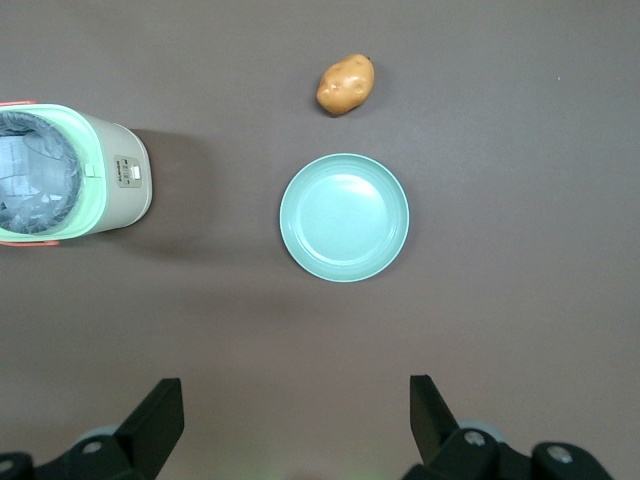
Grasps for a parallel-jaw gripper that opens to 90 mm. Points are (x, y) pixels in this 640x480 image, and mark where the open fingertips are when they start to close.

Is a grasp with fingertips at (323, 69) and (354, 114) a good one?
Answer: Yes

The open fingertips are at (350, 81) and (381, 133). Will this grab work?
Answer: No

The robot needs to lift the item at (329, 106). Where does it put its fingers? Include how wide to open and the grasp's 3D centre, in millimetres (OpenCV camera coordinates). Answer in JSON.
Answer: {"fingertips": [[332, 61], [359, 113]], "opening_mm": 85, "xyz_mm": [32, -225, 565]}

